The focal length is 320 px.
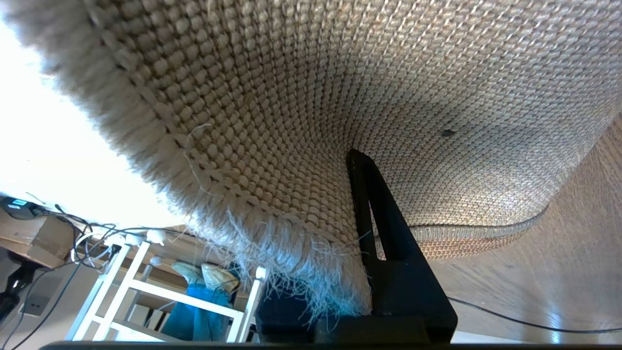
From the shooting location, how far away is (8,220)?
0.999 metres

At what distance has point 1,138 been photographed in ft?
1.578

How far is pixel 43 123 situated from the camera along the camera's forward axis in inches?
16.01

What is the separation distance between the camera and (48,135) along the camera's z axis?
0.443 meters

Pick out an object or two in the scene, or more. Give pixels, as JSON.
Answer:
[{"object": "white rack", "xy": [163, 292]}]

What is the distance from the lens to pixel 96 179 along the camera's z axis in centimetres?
59.7

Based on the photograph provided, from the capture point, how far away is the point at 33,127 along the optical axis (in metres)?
0.423

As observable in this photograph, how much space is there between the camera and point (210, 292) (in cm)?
134.6
